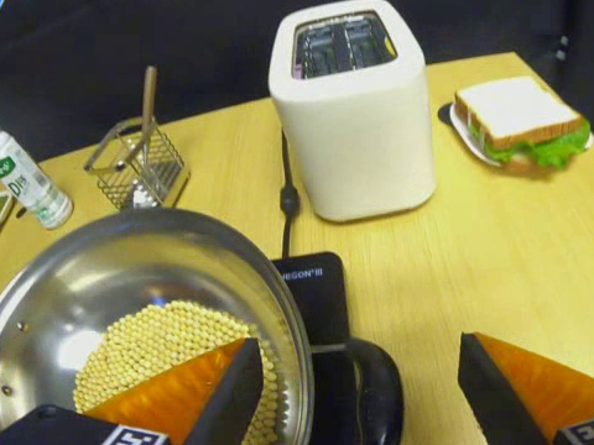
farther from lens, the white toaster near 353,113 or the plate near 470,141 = plate
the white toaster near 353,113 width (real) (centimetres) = 11.7
